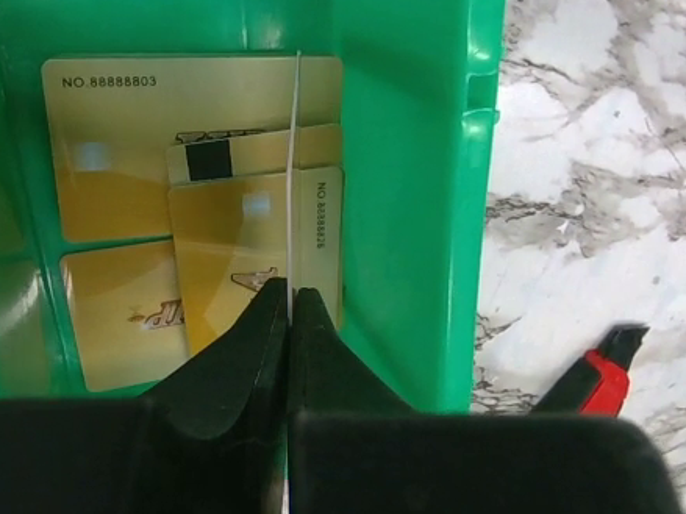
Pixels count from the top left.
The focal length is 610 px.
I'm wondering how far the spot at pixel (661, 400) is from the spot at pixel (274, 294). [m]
0.274 meters
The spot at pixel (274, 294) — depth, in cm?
13.3 centimeters
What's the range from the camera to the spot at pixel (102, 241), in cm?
18.9 centimeters
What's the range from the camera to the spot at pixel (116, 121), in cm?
16.8 centimeters
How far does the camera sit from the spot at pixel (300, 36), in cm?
18.3 centimeters
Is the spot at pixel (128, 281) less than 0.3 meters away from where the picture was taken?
yep
